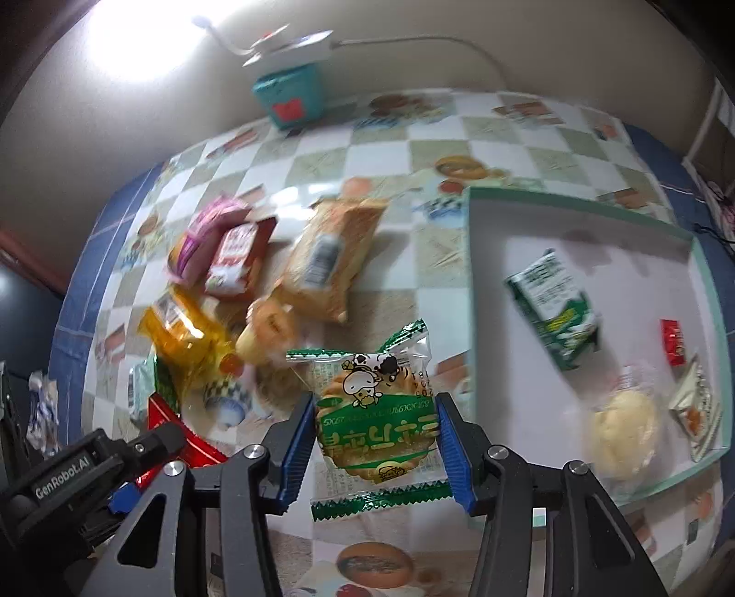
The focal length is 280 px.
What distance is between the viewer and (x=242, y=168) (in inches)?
11.87

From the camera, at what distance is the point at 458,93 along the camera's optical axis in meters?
0.282

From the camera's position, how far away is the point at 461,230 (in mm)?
213

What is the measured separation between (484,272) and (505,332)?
1.86 inches

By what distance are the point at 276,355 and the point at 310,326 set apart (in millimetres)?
35

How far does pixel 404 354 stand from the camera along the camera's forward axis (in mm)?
116

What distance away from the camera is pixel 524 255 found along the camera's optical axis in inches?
7.62

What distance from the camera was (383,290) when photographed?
20.6 centimetres

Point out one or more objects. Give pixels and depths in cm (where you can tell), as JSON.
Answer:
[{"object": "pale bun", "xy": [624, 423]}, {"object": "teal box", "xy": [289, 91], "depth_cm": 25.5}, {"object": "green-and-clear cracker packet", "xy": [379, 413]}, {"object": "orange biscuit pack", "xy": [330, 257], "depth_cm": 18.4}, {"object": "green packet", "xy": [551, 317], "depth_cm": 15.0}]

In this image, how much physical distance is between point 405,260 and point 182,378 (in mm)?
210

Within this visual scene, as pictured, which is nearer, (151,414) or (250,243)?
(151,414)

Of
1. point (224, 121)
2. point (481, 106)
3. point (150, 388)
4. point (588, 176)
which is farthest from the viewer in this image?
point (224, 121)

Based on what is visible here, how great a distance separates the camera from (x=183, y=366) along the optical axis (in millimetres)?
190

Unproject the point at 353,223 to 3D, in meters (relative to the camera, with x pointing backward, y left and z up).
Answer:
(-0.197, 0.013, 0.073)

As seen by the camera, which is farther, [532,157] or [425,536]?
[532,157]

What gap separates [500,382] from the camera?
0.167 m

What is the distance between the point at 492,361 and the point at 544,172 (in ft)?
0.692

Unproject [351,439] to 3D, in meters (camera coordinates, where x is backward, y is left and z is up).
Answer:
(-0.098, 0.008, -0.043)
